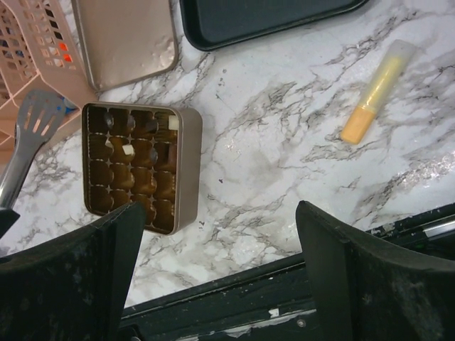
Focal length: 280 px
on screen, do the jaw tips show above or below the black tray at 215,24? Below.
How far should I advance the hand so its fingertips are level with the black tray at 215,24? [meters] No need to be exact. Roughly 0.32 metres.
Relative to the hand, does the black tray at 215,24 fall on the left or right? Left.
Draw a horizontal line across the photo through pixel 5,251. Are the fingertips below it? No.
